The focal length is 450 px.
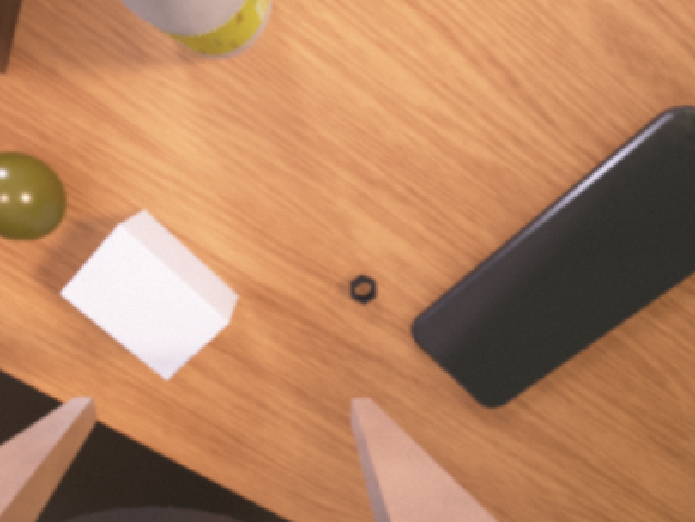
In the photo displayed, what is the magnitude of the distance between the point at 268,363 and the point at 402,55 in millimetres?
162

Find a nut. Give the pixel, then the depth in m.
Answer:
(368, 296), 0.234 m

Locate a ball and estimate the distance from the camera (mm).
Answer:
[16,196], 169 mm

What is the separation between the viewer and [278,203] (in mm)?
219

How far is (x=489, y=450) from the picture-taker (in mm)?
274

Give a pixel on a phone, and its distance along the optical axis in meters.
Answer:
(592,258), 0.235 meters

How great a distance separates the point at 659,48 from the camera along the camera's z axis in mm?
220

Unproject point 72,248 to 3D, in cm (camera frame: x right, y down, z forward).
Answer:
(-14.3, -0.7, 21.3)

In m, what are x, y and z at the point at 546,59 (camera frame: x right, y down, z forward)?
(0.080, -0.082, 0.216)

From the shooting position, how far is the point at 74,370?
0.760 feet

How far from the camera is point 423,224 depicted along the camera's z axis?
23.0 centimetres

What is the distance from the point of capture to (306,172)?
217mm

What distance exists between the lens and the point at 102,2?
18.7cm

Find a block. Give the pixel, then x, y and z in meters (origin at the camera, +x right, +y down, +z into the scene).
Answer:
(151, 294), at (-0.088, 0.015, 0.188)

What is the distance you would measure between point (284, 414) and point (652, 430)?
0.212m

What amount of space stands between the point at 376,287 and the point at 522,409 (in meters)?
0.118

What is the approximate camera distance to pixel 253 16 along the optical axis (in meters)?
0.164
